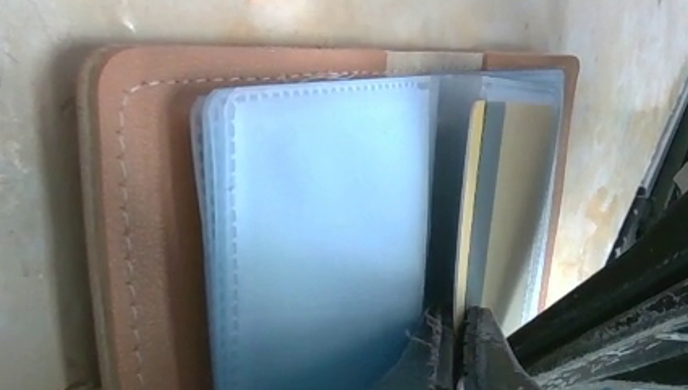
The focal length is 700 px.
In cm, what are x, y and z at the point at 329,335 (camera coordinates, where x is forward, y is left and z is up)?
(11.2, 0.2, -2.2)

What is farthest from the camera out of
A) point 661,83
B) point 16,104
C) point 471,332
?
point 661,83

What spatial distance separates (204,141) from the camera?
8.9 cm

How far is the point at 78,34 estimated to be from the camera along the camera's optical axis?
84 mm

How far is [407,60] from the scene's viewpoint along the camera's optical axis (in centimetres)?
13.3

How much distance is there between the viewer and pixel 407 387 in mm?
98

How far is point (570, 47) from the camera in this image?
21.7cm

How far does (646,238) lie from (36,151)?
119 millimetres

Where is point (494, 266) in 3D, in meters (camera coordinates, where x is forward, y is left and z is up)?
(0.153, -0.034, -0.016)

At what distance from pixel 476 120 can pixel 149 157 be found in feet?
0.210

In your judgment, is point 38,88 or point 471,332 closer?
point 38,88

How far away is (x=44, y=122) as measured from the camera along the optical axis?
0.082 meters

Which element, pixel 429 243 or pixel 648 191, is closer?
pixel 429 243

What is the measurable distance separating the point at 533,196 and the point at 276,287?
0.092 metres

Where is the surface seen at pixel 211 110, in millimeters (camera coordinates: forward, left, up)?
(88, 15, 10)

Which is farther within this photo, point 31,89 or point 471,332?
point 471,332

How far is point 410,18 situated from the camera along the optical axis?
0.455 feet

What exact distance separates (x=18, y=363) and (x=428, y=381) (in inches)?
2.02

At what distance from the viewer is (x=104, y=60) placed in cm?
8.3

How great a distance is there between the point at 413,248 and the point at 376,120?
2.7 centimetres

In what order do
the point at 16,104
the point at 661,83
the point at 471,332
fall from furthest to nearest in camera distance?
the point at 661,83
the point at 471,332
the point at 16,104

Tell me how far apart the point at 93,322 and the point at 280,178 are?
2.9 centimetres

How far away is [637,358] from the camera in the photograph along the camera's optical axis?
15.8 cm
